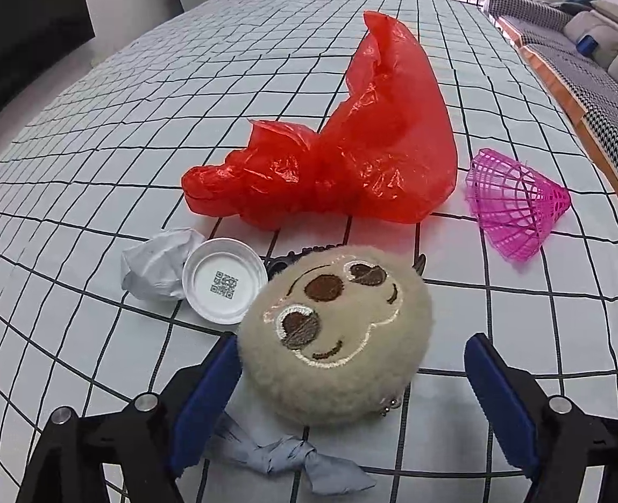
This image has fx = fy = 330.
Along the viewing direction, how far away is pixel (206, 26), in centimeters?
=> It's about 54.3 cm away.
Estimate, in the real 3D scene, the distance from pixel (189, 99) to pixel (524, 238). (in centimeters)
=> Close to 33.5 cm.
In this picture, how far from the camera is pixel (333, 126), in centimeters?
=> Pixel (333, 126) sits about 13.2 cm away.
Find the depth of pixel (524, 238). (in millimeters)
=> Close to 165 mm.
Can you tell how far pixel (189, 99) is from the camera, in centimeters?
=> Approximately 31.3 cm.
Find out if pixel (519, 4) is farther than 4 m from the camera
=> No
